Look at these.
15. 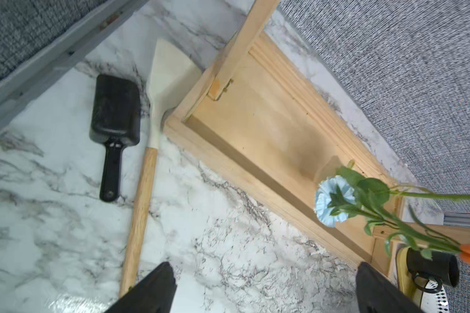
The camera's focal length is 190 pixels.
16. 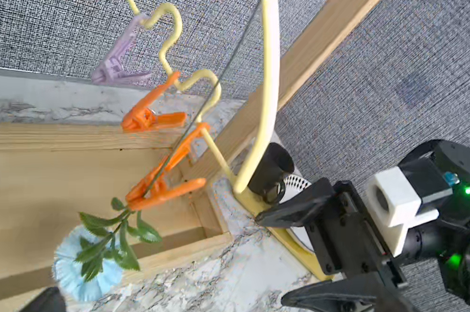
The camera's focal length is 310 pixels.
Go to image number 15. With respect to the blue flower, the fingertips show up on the left side of the frame.
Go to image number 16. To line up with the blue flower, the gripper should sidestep left.
